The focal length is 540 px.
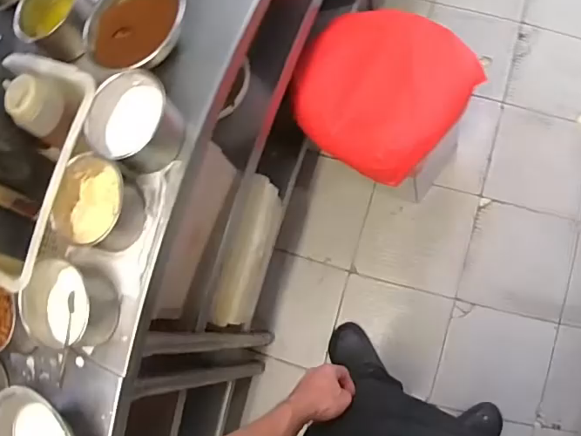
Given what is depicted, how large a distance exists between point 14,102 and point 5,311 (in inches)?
11.10

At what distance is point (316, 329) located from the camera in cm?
144.9

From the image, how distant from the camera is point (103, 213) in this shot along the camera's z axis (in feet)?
2.263

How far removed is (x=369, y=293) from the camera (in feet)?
4.720

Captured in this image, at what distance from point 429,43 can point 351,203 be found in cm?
53.7

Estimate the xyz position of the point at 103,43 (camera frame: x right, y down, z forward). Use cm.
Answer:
(-29.6, -24.5, 74.6)

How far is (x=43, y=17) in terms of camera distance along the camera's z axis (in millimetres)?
797

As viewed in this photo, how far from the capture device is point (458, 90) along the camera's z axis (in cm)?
107.4

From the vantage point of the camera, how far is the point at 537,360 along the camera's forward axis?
1296 mm

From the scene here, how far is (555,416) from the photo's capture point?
124.6 cm

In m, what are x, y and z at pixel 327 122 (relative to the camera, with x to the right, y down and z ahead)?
(0.076, -0.197, 1.101)

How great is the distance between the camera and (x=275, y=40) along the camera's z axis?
1083 mm

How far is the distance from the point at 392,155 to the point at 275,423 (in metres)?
0.644

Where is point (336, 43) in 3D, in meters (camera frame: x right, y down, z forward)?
(0.092, -0.383, 1.141)

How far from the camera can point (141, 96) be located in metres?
0.678
